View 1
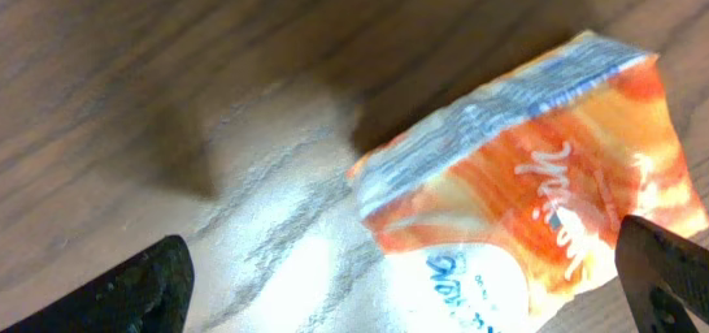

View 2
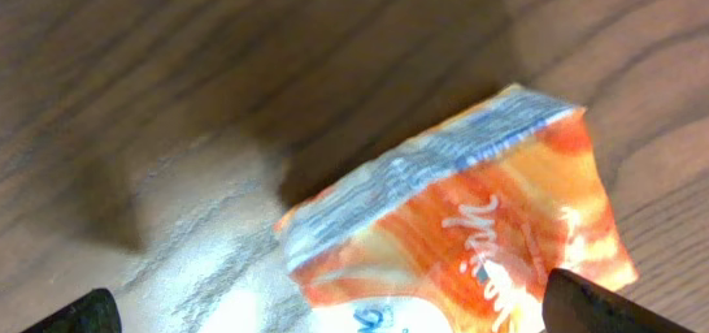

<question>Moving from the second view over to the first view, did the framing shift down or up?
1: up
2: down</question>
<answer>2</answer>
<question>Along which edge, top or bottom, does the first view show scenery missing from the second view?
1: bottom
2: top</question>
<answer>1</answer>
